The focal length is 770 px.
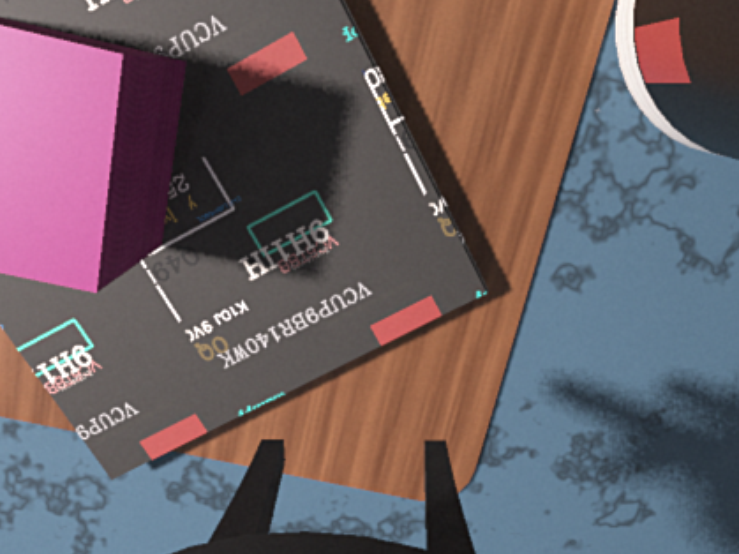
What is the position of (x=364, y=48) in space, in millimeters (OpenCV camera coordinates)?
(-1, -56, 194)

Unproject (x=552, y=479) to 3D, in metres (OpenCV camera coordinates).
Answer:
(0.057, 0.062, 0.231)

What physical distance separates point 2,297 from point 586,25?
0.554 ft

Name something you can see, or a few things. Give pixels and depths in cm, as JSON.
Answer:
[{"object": "block", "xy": [11, 143], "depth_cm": 15.3}, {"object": "book", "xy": [258, 170], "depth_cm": 20.0}]

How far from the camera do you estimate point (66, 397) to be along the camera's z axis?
21.7 cm

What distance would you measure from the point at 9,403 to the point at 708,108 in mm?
202

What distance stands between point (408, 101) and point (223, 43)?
0.158ft

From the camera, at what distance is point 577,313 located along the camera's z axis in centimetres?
21.8

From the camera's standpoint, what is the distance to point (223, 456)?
23.0 centimetres

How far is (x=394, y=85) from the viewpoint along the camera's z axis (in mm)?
204

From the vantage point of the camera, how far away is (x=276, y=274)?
0.678 feet

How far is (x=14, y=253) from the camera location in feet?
0.520

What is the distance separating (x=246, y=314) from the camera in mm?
210

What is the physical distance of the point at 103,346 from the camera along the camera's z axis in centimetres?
21.3
